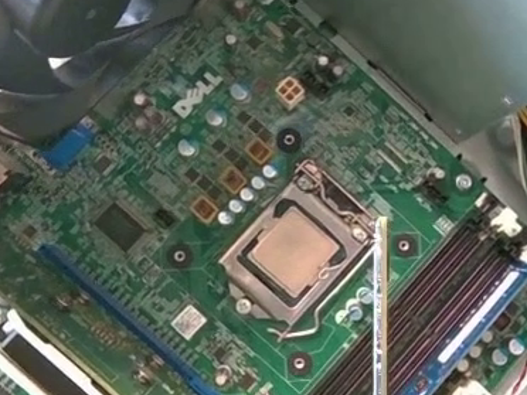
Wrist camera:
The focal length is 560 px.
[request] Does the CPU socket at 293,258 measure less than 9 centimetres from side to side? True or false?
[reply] true
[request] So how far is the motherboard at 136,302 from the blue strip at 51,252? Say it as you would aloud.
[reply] four centimetres
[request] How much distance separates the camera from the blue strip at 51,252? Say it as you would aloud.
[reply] twenty-five centimetres
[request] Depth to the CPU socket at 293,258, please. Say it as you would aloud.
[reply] twenty-six centimetres
